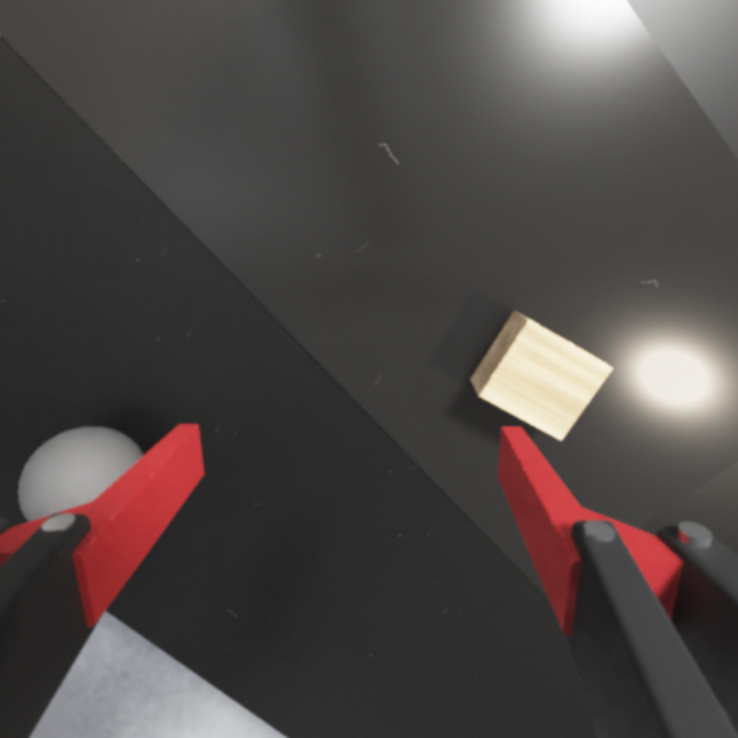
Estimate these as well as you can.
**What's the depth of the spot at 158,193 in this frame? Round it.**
23 cm

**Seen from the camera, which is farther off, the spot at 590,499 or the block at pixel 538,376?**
The spot at 590,499

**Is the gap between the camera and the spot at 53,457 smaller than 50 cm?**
Yes

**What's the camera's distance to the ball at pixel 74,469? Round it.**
22 cm

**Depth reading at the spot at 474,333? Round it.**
24 cm

